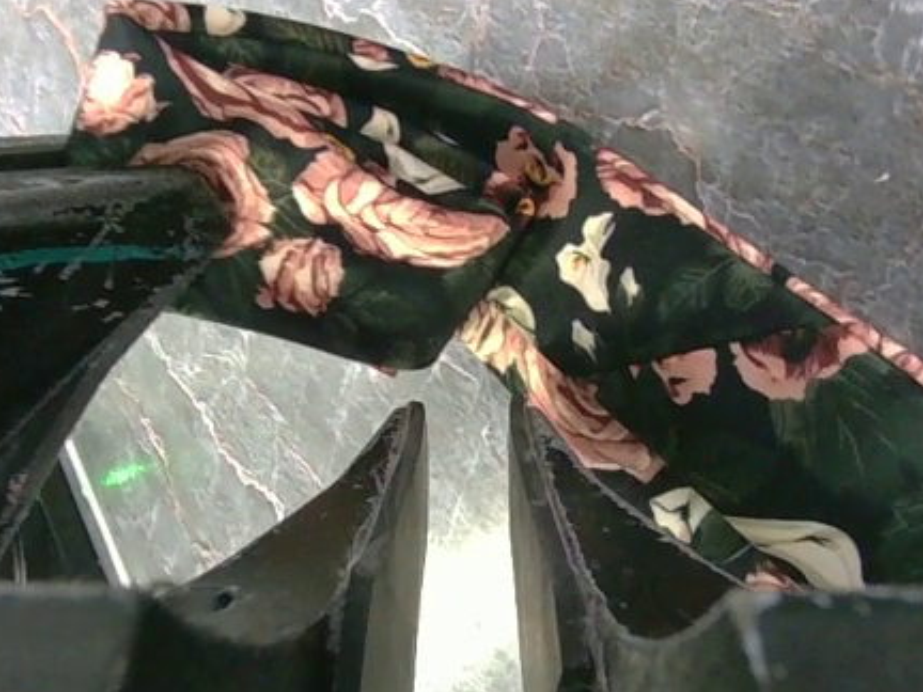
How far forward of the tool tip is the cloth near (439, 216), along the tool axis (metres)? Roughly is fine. around 0.02 metres
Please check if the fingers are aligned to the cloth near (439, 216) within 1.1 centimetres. no
